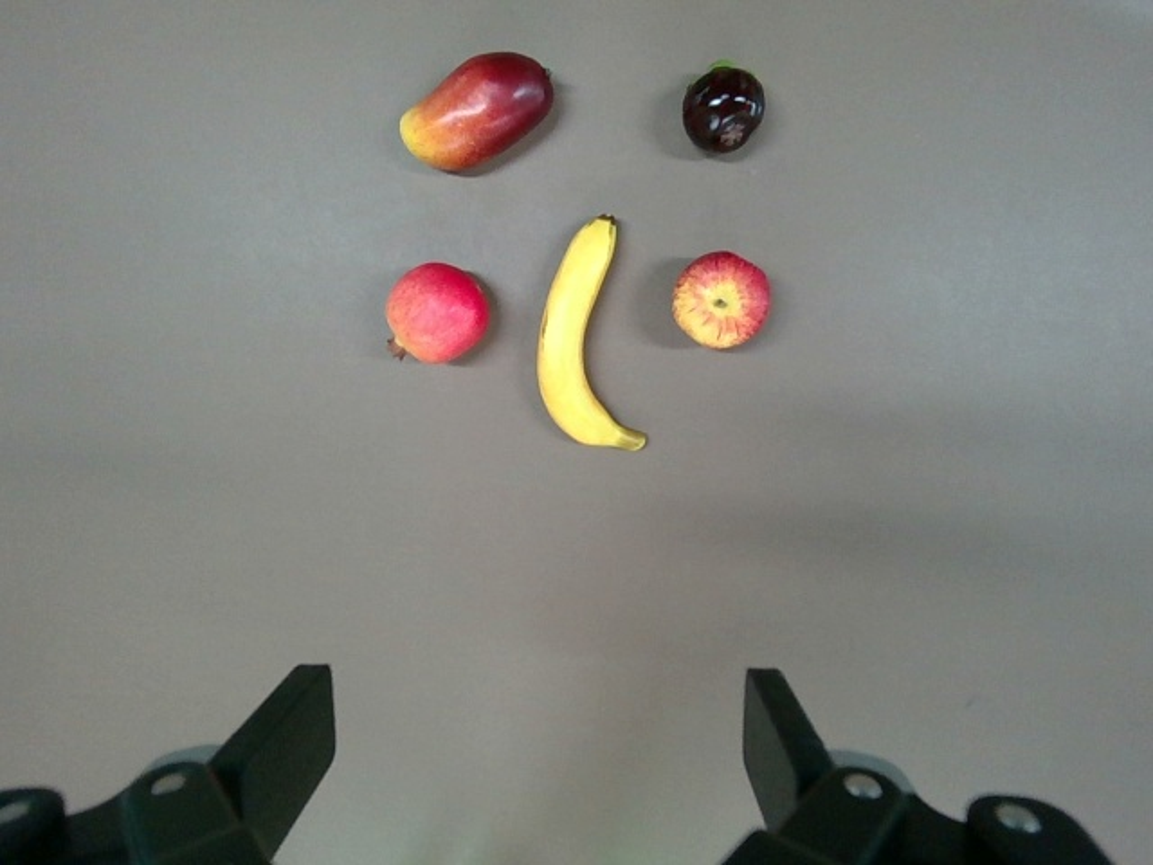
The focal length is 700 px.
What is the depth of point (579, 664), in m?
0.646
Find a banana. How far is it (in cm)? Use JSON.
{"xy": [573, 406], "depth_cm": 57.0}
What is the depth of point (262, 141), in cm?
58.2
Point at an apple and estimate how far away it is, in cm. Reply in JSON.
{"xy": [723, 296], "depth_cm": 51.9}
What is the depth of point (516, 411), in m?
0.610
